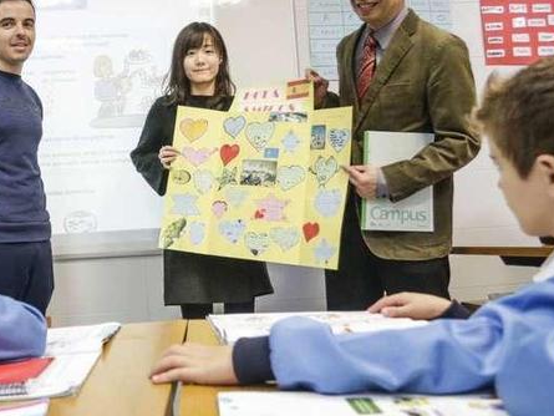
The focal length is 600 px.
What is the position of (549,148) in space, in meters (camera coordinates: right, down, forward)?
(0.38, -0.08, 0.91)

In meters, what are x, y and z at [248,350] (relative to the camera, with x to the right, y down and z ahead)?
(-0.04, 0.18, 0.75)

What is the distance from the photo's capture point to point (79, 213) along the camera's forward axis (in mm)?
2599

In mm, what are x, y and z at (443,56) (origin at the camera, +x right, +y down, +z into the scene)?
(519, -480, 1978)

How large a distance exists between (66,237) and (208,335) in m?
1.69

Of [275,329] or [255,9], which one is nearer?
[275,329]

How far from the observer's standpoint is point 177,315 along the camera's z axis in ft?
8.75

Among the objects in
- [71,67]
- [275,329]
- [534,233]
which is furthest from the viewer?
[71,67]

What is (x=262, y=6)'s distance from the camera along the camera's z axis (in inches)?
109

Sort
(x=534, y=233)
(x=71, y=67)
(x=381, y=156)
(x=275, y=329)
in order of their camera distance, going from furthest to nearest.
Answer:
1. (x=71, y=67)
2. (x=381, y=156)
3. (x=534, y=233)
4. (x=275, y=329)

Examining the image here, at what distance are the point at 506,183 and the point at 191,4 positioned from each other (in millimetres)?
2082

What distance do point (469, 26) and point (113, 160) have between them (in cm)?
180

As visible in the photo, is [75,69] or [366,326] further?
[75,69]

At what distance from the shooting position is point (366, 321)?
3.66 feet

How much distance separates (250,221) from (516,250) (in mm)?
963

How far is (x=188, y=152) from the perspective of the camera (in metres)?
2.05

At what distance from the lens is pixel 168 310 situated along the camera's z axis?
8.69 ft

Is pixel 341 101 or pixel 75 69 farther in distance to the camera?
pixel 75 69

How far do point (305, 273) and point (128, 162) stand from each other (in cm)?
95

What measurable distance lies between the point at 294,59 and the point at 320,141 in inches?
35.7

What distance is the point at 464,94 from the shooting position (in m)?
1.98

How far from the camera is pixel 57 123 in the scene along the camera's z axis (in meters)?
2.59

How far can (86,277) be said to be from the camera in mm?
2599
